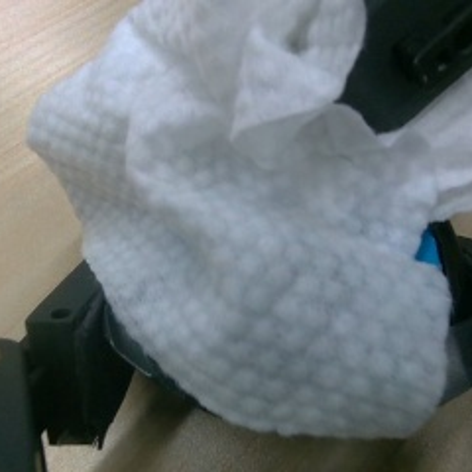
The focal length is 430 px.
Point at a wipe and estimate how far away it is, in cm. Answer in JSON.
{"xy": [256, 209], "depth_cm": 6.5}
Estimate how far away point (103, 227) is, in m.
0.08
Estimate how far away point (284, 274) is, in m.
0.06
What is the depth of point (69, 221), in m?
0.12
